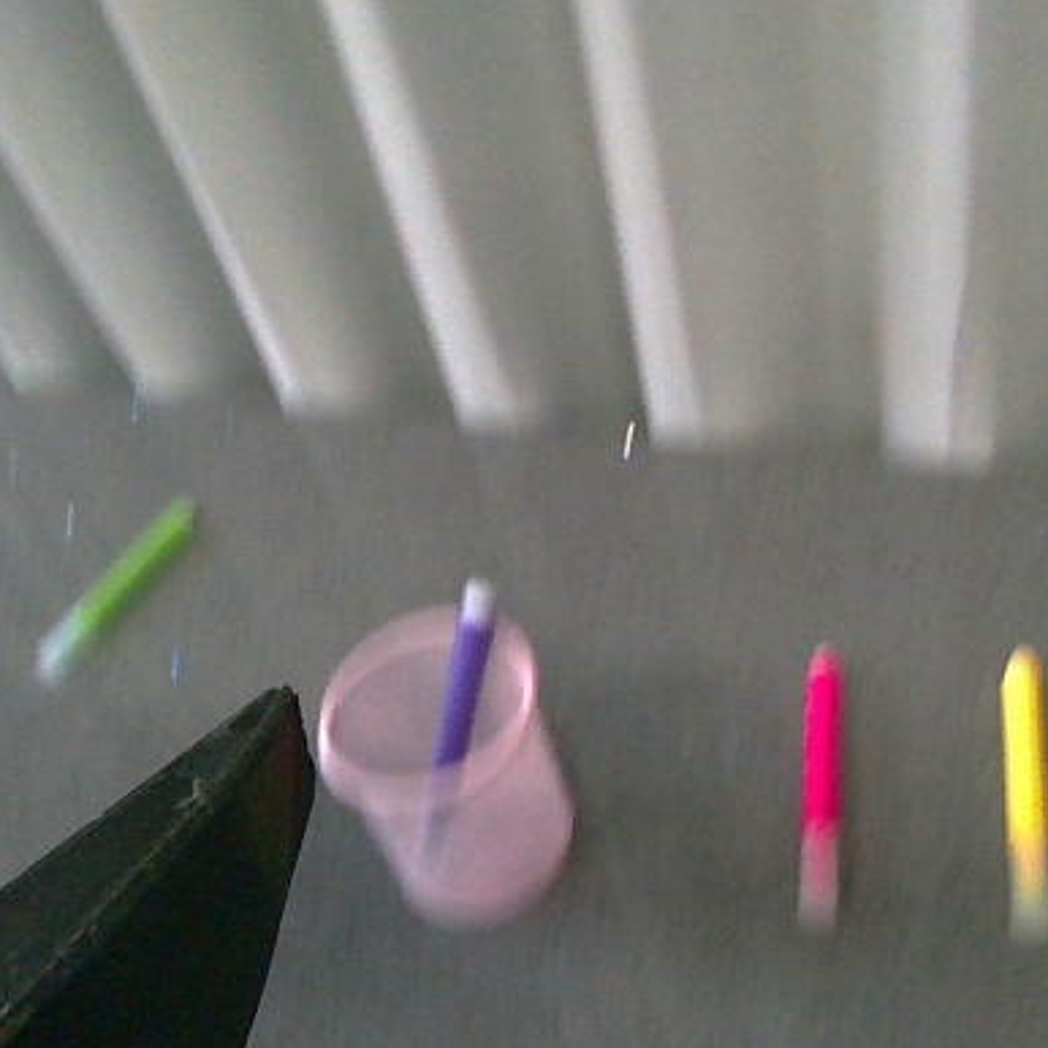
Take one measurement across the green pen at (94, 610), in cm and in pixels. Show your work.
True size ≈ 14.1 cm
Opposite edges: (37, 672), (194, 506)
Apparent size = √((194 - 37)² + (672 - 506)²) = 228 px
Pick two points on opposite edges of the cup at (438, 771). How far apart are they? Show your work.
True size ≈ 8.4 cm
Opposite edges: (340, 797), (548, 743)
Apparent size = √((548 - 340)² + (797 - 743)²) = 215 px
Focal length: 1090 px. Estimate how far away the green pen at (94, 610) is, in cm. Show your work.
Distance = focal length × true size / apparent size = 1090 × 14.1 / 228 = 67.4 cm
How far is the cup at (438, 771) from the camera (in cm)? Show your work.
Distance = focal length × true size / apparent size = 1090 × 8.4 / 215 = 42.6 cm
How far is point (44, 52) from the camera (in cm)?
66.6
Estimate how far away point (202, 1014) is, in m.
0.082
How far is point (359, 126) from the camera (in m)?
0.672
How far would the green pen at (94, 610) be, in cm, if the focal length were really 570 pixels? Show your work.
Distance = focal length × true size / apparent size = 570 × 14.1 / 228 = 35.2 cm
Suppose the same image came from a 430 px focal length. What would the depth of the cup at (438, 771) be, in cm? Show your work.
Distance = focal length × true size / apparent size = 430 × 8.4 / 215 = 16.8 cm
